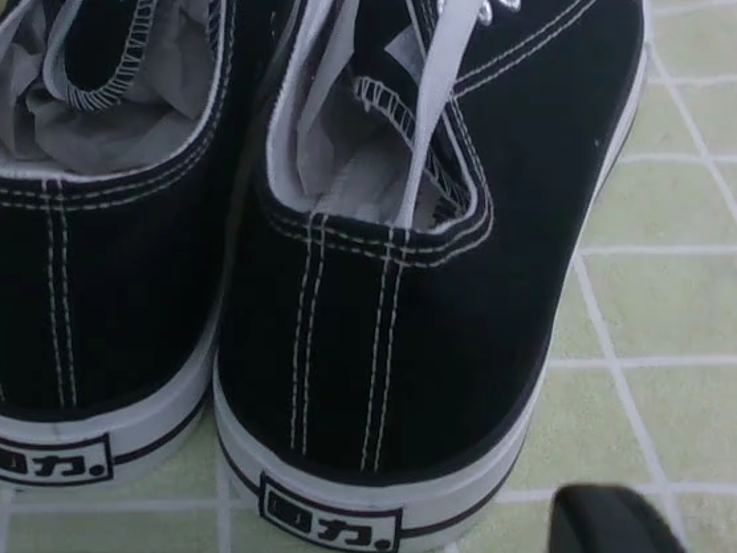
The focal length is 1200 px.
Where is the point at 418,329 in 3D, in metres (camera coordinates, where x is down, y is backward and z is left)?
(0.010, -0.220, -0.009)

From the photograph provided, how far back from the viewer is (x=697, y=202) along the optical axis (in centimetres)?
35.5

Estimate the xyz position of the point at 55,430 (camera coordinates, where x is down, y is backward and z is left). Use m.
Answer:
(0.032, -0.245, 0.065)

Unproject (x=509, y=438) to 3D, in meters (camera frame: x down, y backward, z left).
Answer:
(0.033, -0.247, -0.028)

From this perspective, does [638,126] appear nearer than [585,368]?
No

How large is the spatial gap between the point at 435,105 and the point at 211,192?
0.049 m

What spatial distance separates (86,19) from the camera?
0.292 metres

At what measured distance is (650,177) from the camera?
14.25 inches

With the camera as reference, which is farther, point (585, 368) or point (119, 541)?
point (585, 368)

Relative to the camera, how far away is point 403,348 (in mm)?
222

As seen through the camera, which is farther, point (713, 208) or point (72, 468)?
point (713, 208)

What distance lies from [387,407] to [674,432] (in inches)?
3.71

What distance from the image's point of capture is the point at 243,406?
242mm

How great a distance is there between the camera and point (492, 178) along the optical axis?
0.788 ft

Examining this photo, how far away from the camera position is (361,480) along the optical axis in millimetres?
236

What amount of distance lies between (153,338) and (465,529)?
0.260 feet

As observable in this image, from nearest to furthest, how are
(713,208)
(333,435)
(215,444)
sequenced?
(333,435) → (215,444) → (713,208)

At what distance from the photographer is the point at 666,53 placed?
1.340 ft

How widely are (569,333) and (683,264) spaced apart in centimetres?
4.3

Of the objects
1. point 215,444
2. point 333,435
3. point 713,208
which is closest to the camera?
point 333,435

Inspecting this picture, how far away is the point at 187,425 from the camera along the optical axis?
27.3 centimetres

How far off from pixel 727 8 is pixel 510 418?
24.2cm

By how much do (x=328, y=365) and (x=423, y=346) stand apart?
0.018 m
